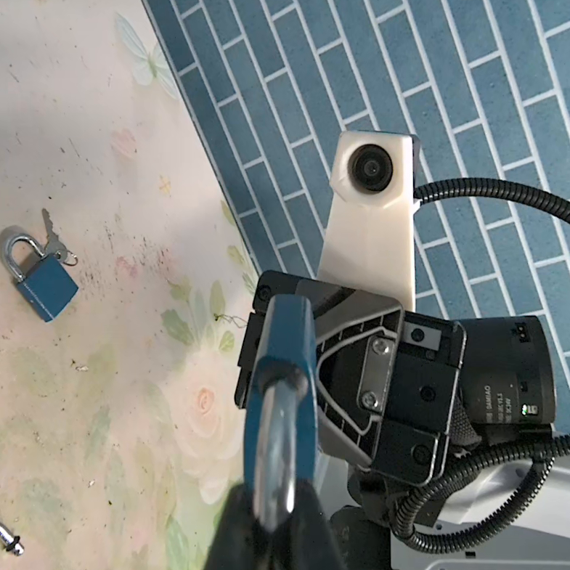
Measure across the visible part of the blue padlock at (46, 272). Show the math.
True size ≈ 6.8 cm
Edges: (9, 227), (69, 300)
Size in the image = √((69 - 9)² + (300 - 227)²) = 94 px
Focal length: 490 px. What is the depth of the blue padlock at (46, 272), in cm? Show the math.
Distance = focal length × true size / size in the image = 490 × 6.8 / 94 = 35.4 cm
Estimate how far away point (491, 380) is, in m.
0.26
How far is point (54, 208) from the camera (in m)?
0.41
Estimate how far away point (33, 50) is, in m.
0.44
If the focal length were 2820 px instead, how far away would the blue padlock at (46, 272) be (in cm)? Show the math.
Distance = focal length × true size / size in the image = 2820 × 6.8 / 94 = 204.0 cm
